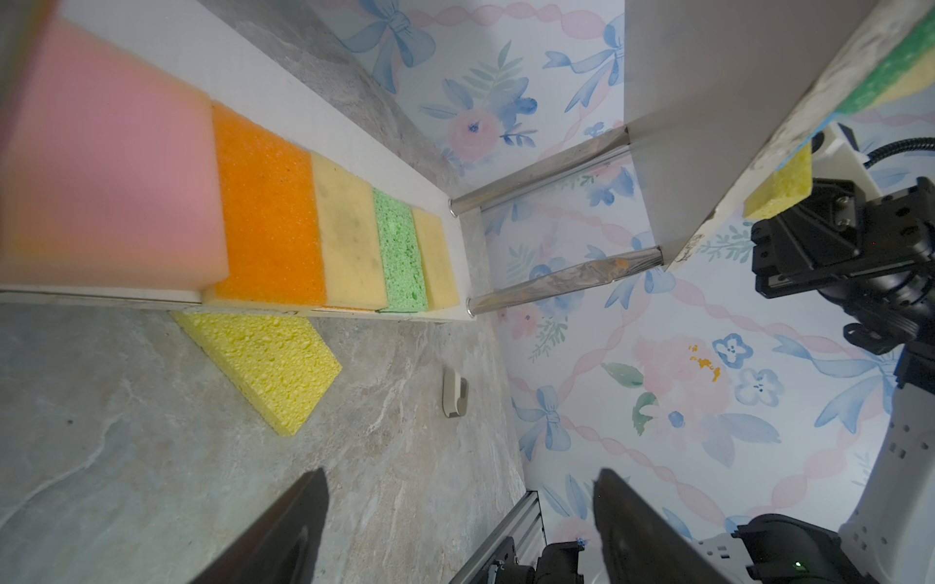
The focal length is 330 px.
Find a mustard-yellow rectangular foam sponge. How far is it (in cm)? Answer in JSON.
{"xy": [430, 232], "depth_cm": 40.9}
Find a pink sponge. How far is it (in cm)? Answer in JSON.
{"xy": [112, 215], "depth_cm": 13.4}
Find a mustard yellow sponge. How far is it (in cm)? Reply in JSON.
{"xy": [784, 189], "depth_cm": 21.3}
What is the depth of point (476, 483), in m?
0.541
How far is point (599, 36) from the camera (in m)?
0.570
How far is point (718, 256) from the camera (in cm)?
69.2
